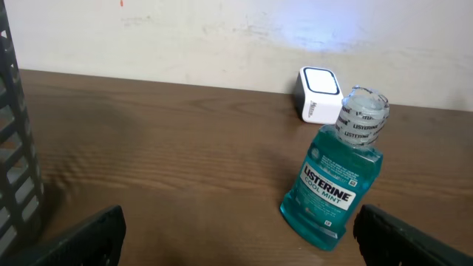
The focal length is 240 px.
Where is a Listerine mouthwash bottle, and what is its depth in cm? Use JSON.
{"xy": [335, 184], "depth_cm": 22.7}
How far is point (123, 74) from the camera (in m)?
0.576
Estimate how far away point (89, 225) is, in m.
0.078
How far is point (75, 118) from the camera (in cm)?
41.8
